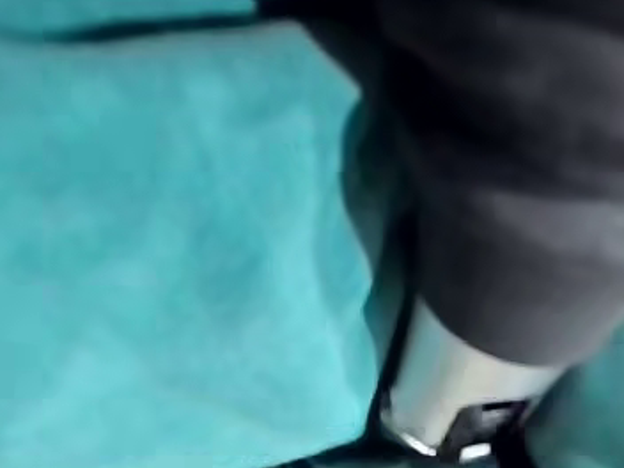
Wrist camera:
Prompt: How far is the spot at (401,217) from where the picture was taken?
A. 7 cm B. 2 cm C. 4 cm D. 1 cm
Response: A.

Prompt: The cloth near (82,238) — depth?
A. 10 cm B. 6 cm
Response: B.

Prompt: Estimate the distance that separates the spot at (486,172) and the cloth near (82,238).
A. 9 cm B. 2 cm C. 4 cm
Response: C.

Prompt: depth from camera for the spot at (605,406)
A. 7 cm B. 3 cm C. 2 cm D. 4 cm
Response: A.

Prompt: How far away from the viewer does the spot at (614,378) sit?
A. 2 cm B. 15 cm C. 4 cm D. 7 cm
Response: D.

Prompt: What's the depth of the spot at (486,172) in this frame?
A. 4 cm B. 6 cm
Response: B.

